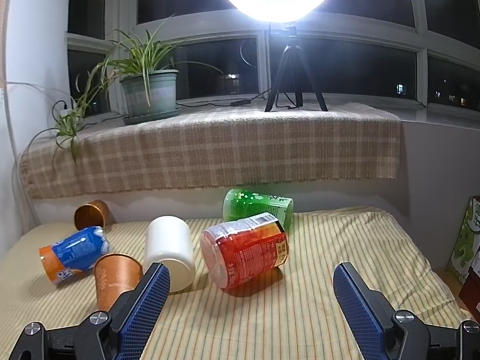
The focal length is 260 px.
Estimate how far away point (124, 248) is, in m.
0.411
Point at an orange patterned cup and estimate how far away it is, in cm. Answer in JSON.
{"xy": [117, 279], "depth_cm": 25.4}
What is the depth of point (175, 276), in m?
0.300
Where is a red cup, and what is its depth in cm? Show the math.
Position in the image: (246, 255)
Edge pixels: (235, 220), (255, 277)
Size in the image = sqrt((255 - 235)^2 + (277 - 220)^2) = 60 px
Real size ≈ 7.4 cm
Distance = focal length * real size / size in the image = 260 * 7.4 / 60 = 32.1 cm
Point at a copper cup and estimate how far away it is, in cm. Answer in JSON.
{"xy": [91, 214], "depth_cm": 45.7}
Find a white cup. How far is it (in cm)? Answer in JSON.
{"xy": [169, 246], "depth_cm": 30.2}
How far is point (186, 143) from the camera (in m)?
0.455
